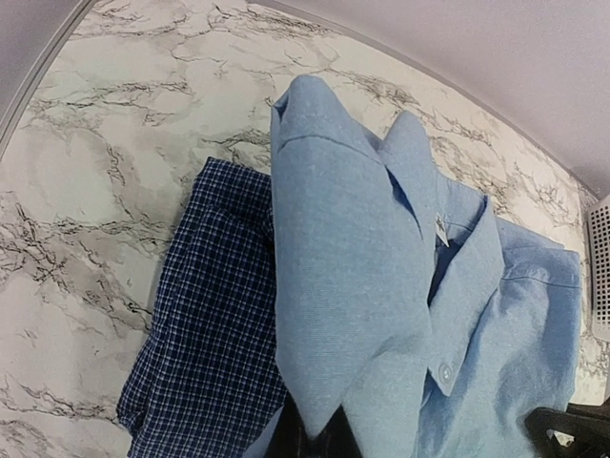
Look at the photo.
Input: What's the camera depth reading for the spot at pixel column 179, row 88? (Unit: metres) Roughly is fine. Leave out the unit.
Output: 0.28
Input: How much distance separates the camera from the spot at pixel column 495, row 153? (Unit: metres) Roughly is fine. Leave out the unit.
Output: 0.43
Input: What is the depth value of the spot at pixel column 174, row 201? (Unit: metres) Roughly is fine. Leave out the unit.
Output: 0.26
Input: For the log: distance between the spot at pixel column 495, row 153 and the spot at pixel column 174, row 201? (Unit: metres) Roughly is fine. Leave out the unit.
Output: 0.44
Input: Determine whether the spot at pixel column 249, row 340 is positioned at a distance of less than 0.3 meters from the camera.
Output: yes
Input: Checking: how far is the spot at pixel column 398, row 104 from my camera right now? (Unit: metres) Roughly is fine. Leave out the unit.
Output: 0.37
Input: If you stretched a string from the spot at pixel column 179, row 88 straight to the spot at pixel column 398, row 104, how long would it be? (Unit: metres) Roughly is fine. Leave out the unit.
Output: 0.26
